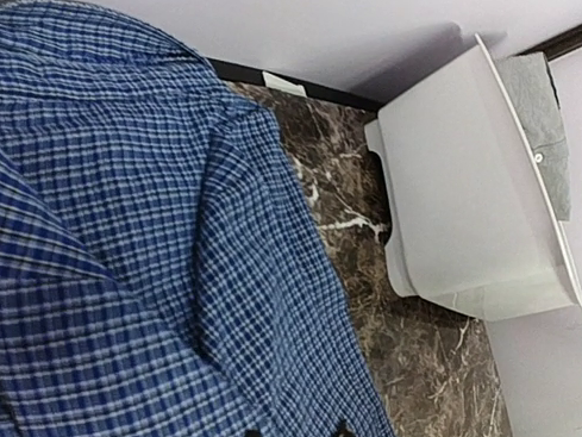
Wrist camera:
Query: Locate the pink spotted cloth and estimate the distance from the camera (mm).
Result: I don't see a pink spotted cloth.
Query: Pixel [237, 279] to the checked cloth located at [157, 298], how far?
Result: Roughly 47 mm in a straight line.
Query: Find the distance between pixel [35, 420] and pixel [348, 249].
Result: Somewhere around 278 mm.
